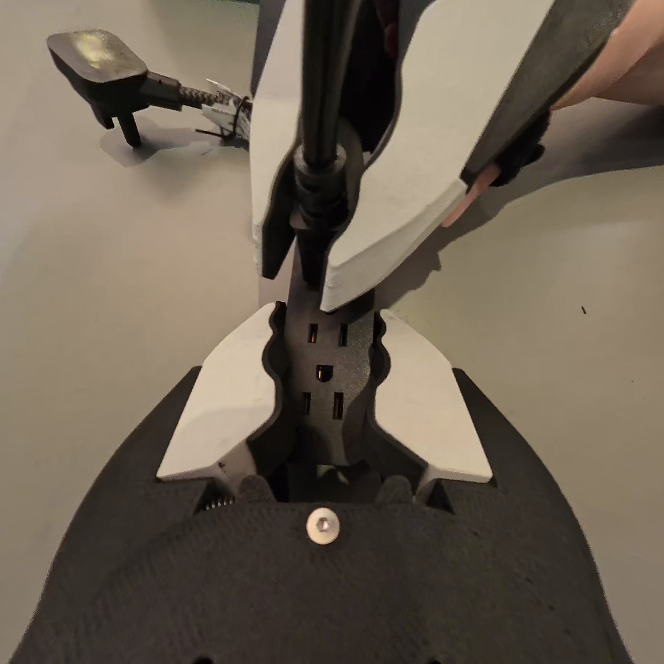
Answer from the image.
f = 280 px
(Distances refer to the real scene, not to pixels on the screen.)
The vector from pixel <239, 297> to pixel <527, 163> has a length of 138 mm.
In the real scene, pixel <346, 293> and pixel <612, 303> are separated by 162 mm, point to point.
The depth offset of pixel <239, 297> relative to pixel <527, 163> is 52 mm.
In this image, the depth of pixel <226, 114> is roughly 161 mm.
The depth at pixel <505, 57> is 62 mm.
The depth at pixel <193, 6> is 208 mm.
